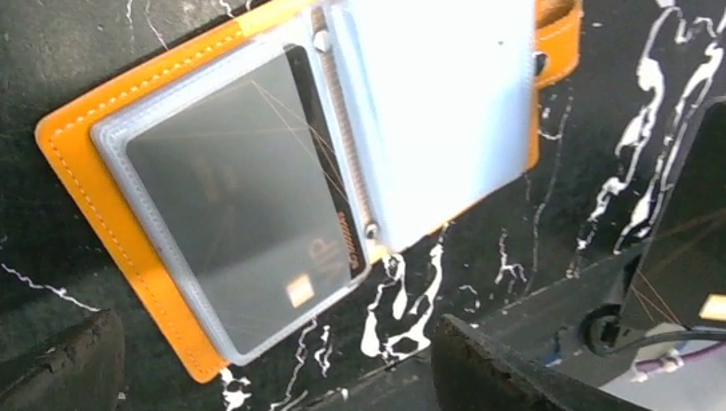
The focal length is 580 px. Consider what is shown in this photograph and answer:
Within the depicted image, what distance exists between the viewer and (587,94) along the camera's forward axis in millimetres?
256

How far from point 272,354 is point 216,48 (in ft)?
0.387

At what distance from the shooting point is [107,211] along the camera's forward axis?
0.144 meters

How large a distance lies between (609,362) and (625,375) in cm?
4.3

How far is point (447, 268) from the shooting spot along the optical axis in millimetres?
254

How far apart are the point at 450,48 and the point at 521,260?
0.138 m

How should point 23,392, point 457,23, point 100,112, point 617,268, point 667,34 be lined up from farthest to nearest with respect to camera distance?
point 617,268
point 667,34
point 457,23
point 100,112
point 23,392

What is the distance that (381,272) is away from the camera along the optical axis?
0.230 meters

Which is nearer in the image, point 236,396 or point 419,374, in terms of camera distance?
point 236,396

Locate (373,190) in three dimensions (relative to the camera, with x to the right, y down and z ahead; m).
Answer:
(0.003, -0.005, 0.190)

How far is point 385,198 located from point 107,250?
0.293 feet

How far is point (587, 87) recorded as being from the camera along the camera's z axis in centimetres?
25.4

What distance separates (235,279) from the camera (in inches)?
6.69

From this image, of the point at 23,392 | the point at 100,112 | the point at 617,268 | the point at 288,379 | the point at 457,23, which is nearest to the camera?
the point at 23,392

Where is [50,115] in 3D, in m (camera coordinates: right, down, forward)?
(-0.074, -0.022, 0.130)

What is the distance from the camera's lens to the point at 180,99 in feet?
0.452

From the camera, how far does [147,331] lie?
0.175 meters

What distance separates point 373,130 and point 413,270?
0.269ft

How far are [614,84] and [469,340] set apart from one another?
0.598 feet

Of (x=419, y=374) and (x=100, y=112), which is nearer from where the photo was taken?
(x=100, y=112)

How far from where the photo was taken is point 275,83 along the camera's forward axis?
0.500ft

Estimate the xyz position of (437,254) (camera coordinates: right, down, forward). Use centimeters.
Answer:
(3.0, 2.1, 24.5)

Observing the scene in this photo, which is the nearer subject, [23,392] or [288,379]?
[23,392]
